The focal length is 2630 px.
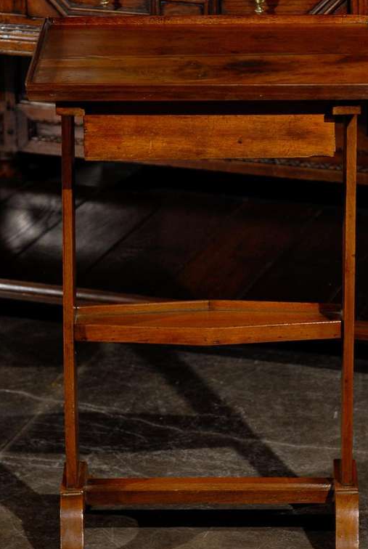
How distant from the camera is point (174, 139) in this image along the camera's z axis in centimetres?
418

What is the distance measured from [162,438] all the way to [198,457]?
16 cm

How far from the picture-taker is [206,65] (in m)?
4.26

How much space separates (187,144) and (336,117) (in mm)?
252

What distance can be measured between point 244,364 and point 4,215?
1.39m

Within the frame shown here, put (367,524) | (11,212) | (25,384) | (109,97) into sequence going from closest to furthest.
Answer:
(109,97), (367,524), (25,384), (11,212)

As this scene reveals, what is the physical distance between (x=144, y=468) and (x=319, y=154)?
120 centimetres

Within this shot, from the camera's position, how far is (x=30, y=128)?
752 cm

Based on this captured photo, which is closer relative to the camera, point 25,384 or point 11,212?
point 25,384

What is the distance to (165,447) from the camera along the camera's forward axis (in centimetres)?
535

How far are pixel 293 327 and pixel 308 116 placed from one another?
426mm

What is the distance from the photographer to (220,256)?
6755mm

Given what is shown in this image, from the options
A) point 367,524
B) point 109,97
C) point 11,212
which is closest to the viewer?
point 109,97

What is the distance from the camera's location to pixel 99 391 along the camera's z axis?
5822 millimetres

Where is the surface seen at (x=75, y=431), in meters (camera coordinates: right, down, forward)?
(-0.19, 0.27, 4.51)

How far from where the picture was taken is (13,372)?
236 inches

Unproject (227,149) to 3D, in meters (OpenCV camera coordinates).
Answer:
(0.07, -0.20, 4.18)

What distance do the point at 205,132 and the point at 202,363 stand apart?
196 cm

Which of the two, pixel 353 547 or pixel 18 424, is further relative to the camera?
pixel 18 424

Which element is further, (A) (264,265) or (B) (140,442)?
(A) (264,265)

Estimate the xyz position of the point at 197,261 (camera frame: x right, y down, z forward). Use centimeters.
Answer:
(3, -3, 672)

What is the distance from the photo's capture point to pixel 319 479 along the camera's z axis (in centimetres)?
467

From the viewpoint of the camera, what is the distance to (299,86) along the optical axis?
405 cm
